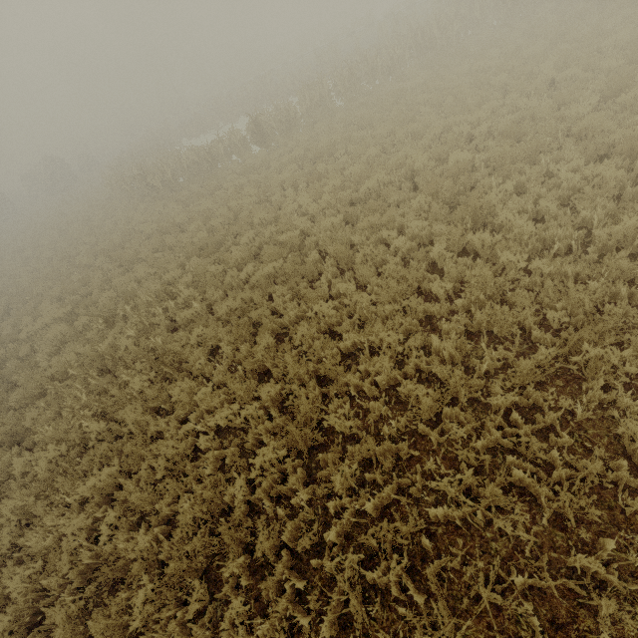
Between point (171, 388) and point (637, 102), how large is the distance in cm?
1299

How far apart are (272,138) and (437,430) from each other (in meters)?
18.9

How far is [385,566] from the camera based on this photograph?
374 centimetres

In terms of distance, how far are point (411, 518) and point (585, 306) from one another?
157 inches

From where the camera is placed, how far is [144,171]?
18953 mm

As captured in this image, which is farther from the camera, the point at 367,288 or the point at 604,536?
the point at 367,288

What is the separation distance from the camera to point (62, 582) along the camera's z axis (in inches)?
194

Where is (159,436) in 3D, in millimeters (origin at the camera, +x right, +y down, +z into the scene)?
(-3290, 2408, 6559)

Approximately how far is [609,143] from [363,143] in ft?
23.5

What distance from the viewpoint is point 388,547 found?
3.83 m

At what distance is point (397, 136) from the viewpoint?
11.7 m

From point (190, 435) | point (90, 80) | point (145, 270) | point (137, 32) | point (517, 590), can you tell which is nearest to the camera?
point (517, 590)

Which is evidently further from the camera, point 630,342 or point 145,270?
point 145,270

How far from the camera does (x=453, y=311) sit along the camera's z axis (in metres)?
6.13

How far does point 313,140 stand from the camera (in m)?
15.6

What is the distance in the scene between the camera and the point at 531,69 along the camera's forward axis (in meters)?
11.6

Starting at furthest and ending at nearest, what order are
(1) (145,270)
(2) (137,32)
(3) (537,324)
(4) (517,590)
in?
1. (2) (137,32)
2. (1) (145,270)
3. (3) (537,324)
4. (4) (517,590)

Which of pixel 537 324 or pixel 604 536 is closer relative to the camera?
pixel 604 536

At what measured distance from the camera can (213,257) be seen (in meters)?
10.6
